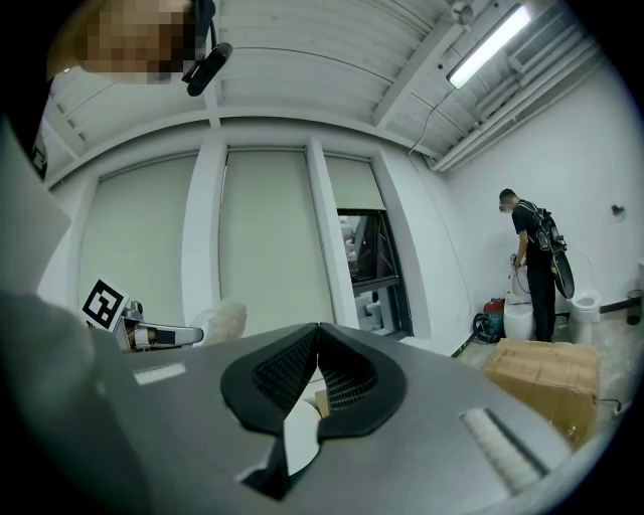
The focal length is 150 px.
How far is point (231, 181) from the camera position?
1141 millimetres

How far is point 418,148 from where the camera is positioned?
166.2 cm

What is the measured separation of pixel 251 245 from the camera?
3.512ft

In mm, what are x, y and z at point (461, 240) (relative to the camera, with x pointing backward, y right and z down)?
(-1683, 1959, -170)

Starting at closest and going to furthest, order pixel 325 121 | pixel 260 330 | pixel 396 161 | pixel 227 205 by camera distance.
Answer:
pixel 260 330 → pixel 227 205 → pixel 325 121 → pixel 396 161

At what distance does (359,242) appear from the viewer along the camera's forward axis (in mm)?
1776

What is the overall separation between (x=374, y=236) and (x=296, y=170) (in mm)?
1134

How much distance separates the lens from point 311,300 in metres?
1.103

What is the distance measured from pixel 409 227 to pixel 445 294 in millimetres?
828

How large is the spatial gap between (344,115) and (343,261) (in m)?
1.623

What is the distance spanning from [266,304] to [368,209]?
1319mm

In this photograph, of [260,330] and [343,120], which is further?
[343,120]

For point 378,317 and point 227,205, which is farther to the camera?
point 378,317

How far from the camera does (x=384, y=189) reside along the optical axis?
1.585 m

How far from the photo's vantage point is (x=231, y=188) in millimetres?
1128

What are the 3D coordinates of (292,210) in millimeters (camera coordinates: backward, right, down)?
(-1236, -246, -356)

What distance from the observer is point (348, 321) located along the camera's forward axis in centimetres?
96.0

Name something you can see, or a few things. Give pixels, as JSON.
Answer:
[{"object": "person", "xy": [530, 263]}]
